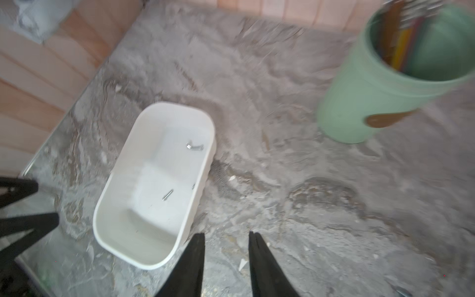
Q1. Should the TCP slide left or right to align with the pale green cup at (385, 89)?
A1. Hmm, right.

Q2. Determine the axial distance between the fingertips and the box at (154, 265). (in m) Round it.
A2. About 0.08 m, forward only.

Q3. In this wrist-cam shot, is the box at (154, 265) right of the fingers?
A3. no

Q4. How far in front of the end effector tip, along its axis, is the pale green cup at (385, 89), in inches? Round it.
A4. It's 5 in.

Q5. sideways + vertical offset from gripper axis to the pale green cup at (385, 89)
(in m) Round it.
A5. You'd move 0.18 m right and 0.06 m up.

